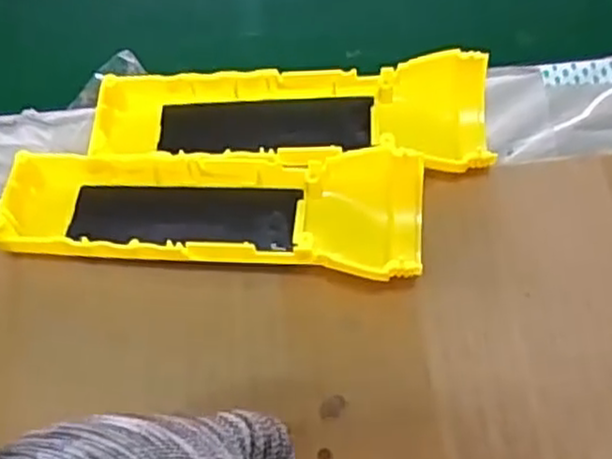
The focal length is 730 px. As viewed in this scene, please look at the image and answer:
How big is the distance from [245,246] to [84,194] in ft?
0.266

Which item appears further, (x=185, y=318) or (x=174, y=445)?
(x=185, y=318)

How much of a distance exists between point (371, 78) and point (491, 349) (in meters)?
0.121

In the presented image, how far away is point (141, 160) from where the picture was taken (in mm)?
290

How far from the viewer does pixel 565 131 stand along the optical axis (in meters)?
0.316

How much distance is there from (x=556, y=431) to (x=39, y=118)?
0.811 feet

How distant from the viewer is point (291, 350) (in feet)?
0.888

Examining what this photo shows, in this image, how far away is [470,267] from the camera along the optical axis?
28.3cm

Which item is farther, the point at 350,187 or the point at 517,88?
the point at 517,88

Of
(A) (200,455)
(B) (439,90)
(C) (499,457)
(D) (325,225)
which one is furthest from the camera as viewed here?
(B) (439,90)

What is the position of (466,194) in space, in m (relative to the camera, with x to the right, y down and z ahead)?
(0.064, -0.014, 0.297)

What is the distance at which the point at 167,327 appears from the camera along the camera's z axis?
0.274 meters

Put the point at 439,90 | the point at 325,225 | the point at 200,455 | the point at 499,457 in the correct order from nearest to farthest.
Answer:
the point at 200,455 < the point at 499,457 < the point at 325,225 < the point at 439,90

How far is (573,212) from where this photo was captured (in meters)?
0.294

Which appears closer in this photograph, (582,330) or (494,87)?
(582,330)

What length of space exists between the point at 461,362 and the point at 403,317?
26mm

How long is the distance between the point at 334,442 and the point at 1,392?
4.90 inches

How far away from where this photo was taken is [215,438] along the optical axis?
17.7 cm

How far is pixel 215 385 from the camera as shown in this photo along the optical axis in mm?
266

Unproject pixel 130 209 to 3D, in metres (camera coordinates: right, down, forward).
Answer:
(-0.075, -0.009, 0.308)

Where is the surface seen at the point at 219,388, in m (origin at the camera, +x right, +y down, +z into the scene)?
(-0.031, 0.058, 0.266)

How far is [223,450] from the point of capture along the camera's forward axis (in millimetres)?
173

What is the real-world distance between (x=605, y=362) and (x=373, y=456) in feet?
0.295
